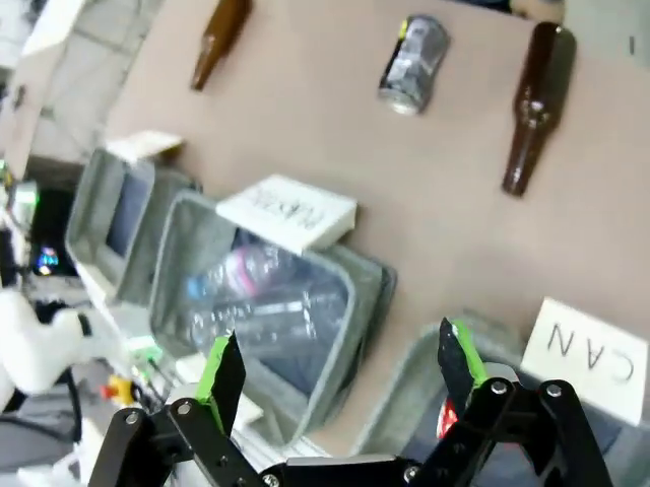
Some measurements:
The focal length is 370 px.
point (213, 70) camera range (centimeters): 57
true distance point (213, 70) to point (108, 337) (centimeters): 60
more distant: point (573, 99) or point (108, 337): point (108, 337)
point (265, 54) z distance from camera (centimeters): 52
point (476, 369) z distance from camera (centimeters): 11
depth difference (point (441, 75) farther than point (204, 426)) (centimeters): 30
